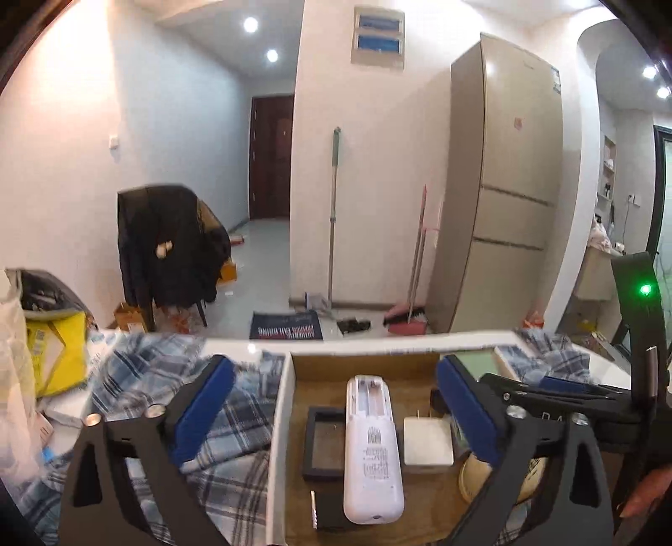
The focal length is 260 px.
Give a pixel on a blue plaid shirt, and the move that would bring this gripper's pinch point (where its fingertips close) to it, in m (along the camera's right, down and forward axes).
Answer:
[144,381], offset (-0.211, 0.074, 0.081)

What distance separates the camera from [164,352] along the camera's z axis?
0.267 m

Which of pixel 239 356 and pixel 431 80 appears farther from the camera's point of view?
pixel 431 80

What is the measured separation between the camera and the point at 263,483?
158 millimetres

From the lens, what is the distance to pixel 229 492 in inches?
5.60

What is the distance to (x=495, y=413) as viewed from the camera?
0.209 feet

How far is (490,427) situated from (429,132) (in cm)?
161.2

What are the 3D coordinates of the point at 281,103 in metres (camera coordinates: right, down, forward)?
(-0.860, -2.855, 3.294)

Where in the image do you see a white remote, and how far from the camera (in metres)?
(372, 449), 0.156 metres

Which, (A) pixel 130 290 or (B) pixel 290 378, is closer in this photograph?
(B) pixel 290 378

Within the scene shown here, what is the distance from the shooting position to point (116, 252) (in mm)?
1311

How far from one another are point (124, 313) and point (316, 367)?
1.637m

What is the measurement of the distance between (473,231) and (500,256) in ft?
0.669

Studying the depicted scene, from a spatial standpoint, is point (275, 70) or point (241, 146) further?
point (241, 146)

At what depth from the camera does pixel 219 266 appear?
1.265 metres

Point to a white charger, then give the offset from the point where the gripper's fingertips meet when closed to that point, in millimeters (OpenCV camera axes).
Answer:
(429,442), offset (78, 99, 47)

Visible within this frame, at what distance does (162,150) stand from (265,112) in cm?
237.6

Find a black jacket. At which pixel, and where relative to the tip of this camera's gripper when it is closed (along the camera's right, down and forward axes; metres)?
[167,243], offset (-0.826, -0.233, 0.934)

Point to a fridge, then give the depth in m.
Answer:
(504, 189), 0.941 m

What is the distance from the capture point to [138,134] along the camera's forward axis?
1.279m

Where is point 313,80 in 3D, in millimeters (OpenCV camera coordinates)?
(-134, -1189, 1167)

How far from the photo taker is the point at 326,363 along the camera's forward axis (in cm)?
24.8

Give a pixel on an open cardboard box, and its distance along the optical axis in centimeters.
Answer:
(279, 441), 16.2 centimeters
